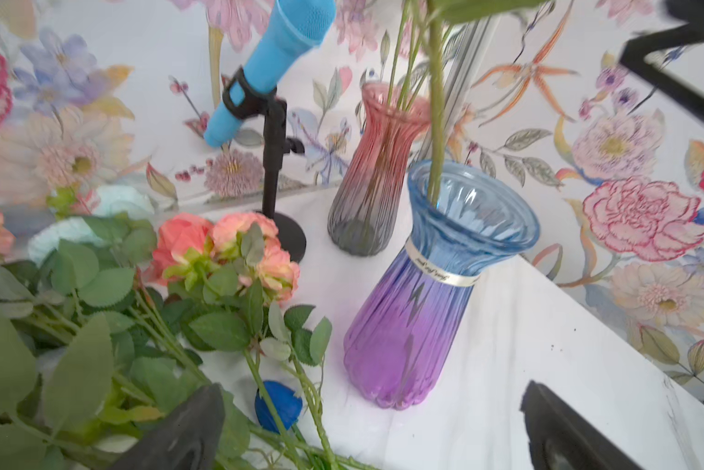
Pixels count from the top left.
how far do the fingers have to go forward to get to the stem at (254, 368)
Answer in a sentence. The stem at (254, 368) is 130 mm ahead.
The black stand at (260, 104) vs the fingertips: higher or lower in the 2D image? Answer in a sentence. The black stand at (260, 104) is higher in the 2D image.
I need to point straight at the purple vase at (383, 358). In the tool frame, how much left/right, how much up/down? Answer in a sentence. The sideways and vertical offset from the gripper's axis to the purple vase at (383, 358) is 8 mm right and 141 mm down.
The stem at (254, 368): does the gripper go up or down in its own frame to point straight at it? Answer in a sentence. In the gripper's own frame, the vertical direction toward the stem at (254, 368) is down.
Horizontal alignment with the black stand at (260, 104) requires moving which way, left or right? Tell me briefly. Easy: left.
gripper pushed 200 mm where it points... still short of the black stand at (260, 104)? yes
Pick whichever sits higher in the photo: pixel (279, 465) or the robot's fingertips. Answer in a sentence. The robot's fingertips are higher in the photo.
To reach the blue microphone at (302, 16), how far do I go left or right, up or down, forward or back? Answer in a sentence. Go 59 mm left, 118 mm up and 243 mm forward.
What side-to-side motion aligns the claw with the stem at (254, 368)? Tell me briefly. Approximately 106 mm left.
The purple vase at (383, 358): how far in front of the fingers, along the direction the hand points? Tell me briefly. Around 141 mm to go.
